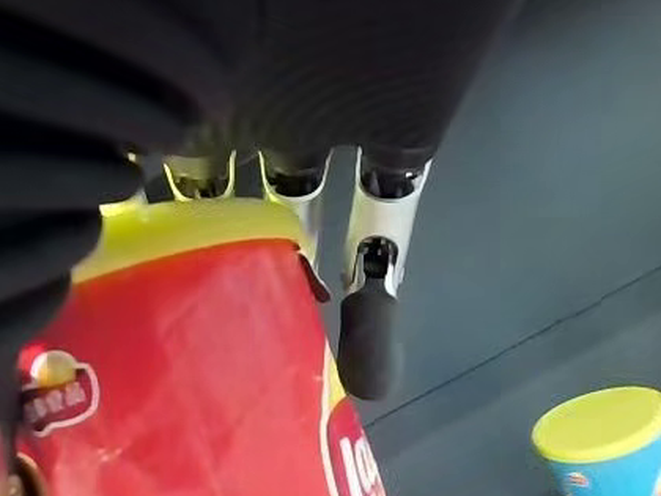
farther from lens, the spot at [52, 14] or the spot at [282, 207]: spot at [282, 207]
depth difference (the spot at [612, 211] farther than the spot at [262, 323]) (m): 0.36
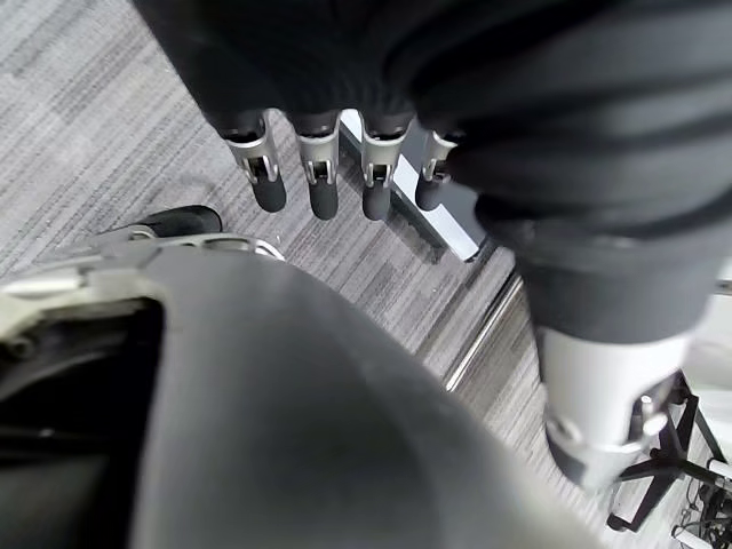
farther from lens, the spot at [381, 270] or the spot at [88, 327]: spot at [381, 270]
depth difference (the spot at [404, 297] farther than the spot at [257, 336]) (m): 0.62
